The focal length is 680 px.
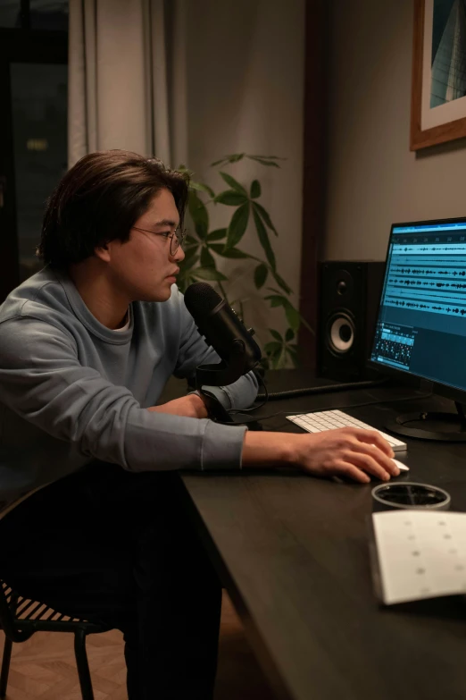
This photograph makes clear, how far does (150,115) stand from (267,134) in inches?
18.8

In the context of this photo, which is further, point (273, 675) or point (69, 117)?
point (69, 117)

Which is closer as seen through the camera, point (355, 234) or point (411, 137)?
point (411, 137)

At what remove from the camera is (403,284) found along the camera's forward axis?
151cm

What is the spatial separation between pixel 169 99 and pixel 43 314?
5.84 feet

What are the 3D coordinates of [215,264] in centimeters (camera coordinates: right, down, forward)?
(-7, -35, 277)

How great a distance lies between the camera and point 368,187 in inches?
94.0

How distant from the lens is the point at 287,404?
162 centimetres

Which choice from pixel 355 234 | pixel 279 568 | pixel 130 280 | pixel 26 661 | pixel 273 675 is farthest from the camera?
pixel 355 234

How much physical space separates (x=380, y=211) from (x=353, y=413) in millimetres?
1024

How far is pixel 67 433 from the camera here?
1135mm

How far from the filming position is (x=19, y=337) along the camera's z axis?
3.87ft

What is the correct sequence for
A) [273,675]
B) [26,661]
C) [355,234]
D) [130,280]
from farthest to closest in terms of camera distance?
[355,234]
[26,661]
[130,280]
[273,675]

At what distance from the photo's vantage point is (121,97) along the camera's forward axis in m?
2.63

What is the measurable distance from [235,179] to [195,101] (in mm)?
372

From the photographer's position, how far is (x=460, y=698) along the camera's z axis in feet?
1.80

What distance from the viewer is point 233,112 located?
9.20 feet

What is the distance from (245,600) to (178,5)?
255 centimetres

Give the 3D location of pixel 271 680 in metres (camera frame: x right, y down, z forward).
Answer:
(0.04, 0.30, 0.63)

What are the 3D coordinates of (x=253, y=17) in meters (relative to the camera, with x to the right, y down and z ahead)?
(0.08, -1.33, 2.73)

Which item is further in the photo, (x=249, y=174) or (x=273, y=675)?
(x=249, y=174)

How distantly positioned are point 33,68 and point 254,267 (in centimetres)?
131

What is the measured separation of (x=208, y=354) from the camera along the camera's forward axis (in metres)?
1.69
